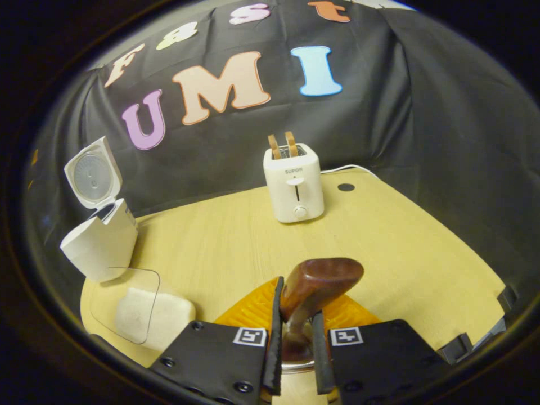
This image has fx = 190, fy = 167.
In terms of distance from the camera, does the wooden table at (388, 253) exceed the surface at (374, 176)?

No.

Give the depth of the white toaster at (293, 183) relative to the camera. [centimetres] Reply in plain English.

36.4 cm.

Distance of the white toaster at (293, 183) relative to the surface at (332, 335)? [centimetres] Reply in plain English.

Best guess: 32.8 cm.

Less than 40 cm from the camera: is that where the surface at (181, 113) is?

No.

